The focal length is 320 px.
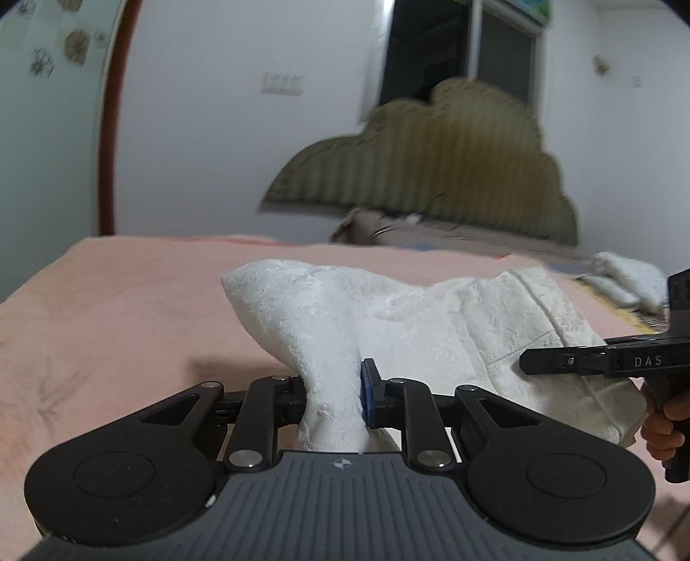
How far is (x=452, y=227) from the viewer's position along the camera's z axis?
4.883 ft

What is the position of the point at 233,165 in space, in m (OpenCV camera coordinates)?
(-0.471, -0.533, 1.278)

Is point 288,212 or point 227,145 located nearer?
point 227,145

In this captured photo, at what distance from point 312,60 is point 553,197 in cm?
164.2

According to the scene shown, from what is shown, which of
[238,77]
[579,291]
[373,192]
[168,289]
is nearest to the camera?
[168,289]

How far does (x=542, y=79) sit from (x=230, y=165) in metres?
1.86

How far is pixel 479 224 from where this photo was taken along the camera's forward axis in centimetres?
164.5

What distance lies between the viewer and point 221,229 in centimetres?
137.0

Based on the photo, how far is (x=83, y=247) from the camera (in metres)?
0.43

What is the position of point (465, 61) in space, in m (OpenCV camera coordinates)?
(0.661, -1.218, 1.330)

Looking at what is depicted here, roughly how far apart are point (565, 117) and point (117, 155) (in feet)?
8.29

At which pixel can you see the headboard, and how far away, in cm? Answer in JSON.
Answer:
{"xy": [431, 164], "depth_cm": 145.5}

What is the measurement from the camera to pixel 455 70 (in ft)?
4.49

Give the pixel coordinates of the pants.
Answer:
[414, 319]

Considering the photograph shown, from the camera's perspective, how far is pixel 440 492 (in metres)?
0.05

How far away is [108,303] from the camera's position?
0.31 metres

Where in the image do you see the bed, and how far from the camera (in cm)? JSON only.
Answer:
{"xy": [108, 310], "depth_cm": 29.3}

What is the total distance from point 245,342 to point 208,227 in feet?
3.94

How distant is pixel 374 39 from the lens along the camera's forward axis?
1200 mm

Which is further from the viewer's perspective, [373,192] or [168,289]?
[373,192]
